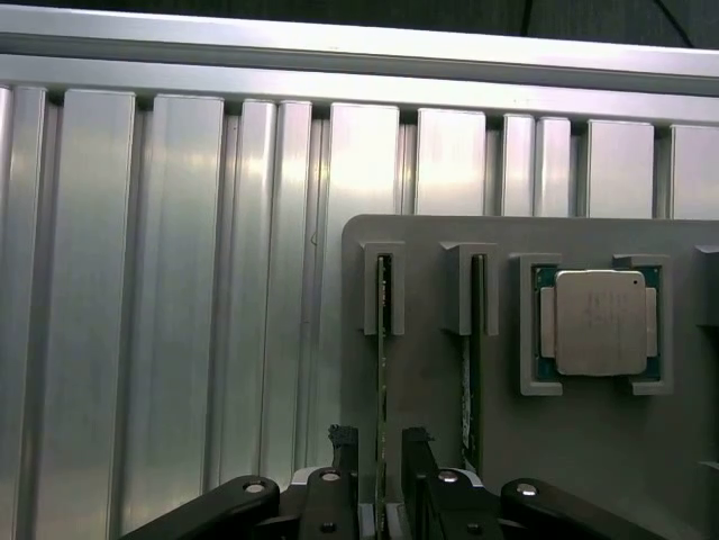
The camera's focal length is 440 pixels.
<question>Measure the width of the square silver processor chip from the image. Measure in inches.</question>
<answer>1.5 inches</answer>
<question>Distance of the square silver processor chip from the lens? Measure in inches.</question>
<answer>7.0 inches</answer>
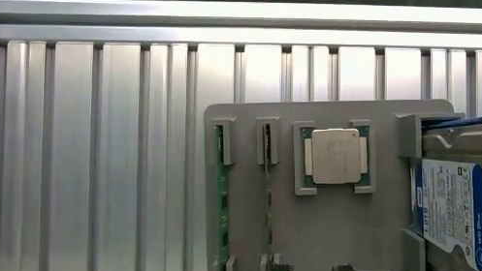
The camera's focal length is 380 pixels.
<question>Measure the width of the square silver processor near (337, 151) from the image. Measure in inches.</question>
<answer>1.5 inches</answer>
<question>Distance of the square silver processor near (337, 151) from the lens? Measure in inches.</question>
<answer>11.9 inches</answer>
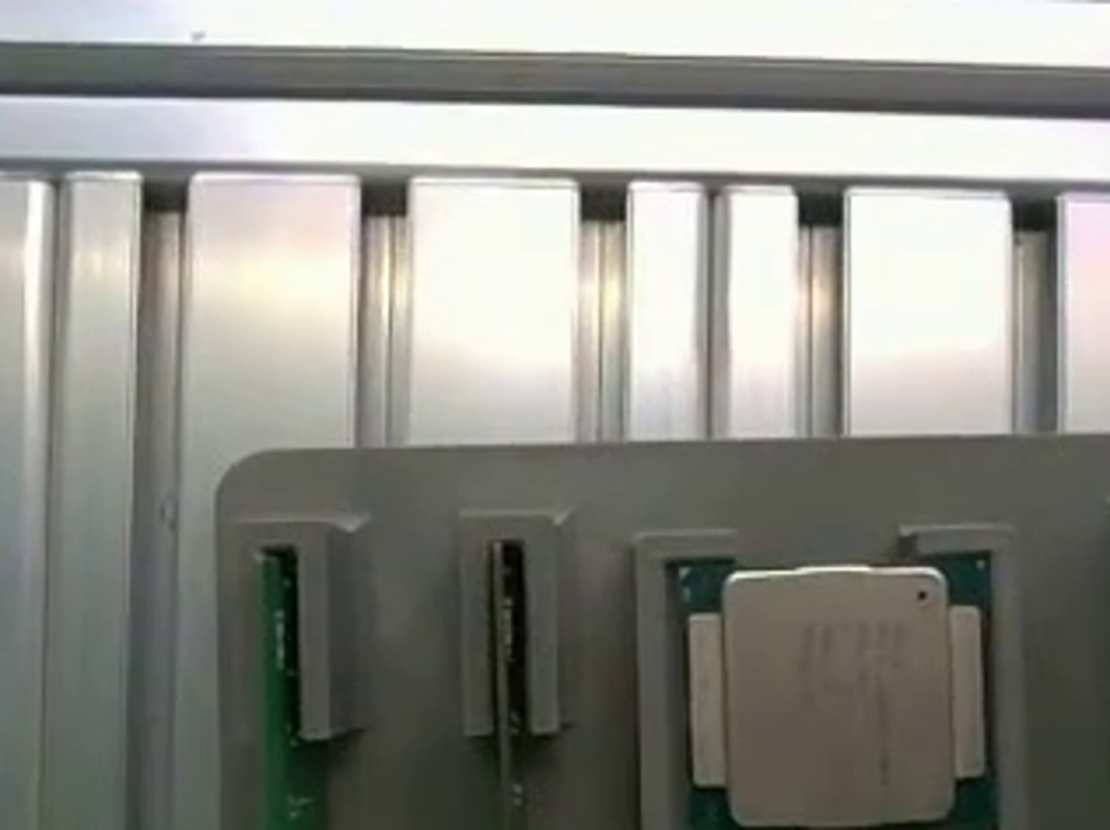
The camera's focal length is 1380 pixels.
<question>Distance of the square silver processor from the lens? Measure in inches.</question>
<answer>9.0 inches</answer>
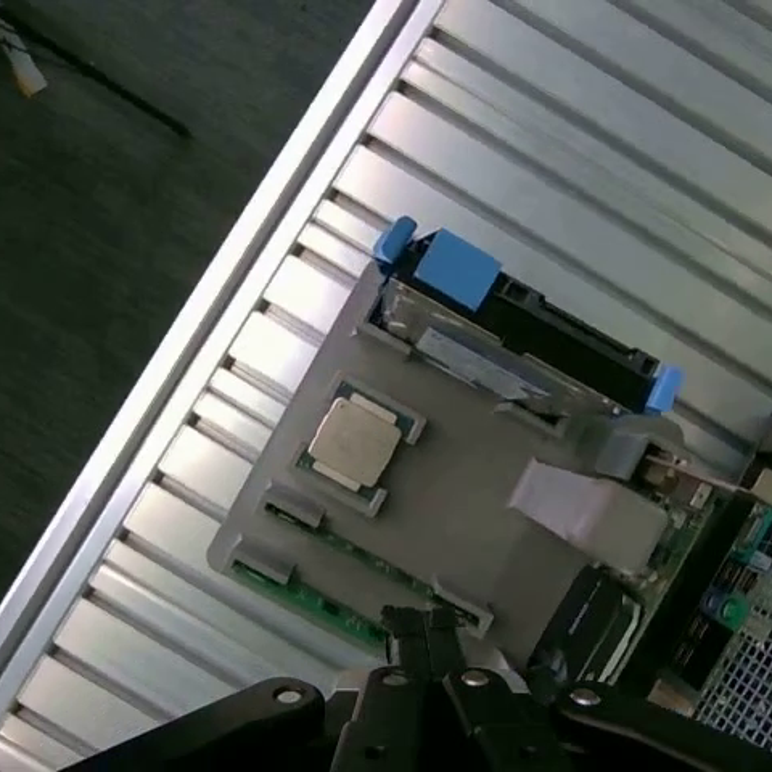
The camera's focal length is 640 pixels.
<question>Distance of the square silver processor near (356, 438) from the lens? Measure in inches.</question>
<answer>14.1 inches</answer>
